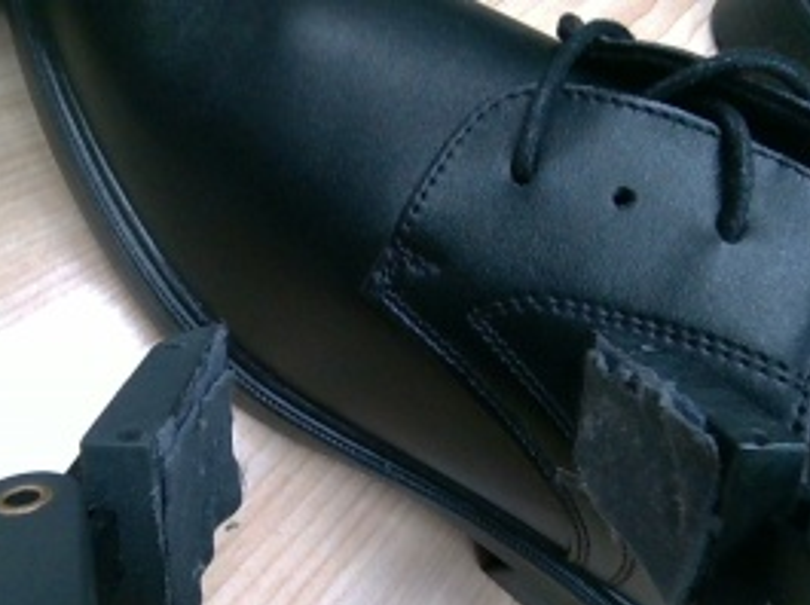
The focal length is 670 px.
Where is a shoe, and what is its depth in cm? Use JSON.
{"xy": [548, 252], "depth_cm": 11.2}
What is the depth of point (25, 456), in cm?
14.5
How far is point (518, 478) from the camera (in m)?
0.121
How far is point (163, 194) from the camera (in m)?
0.145
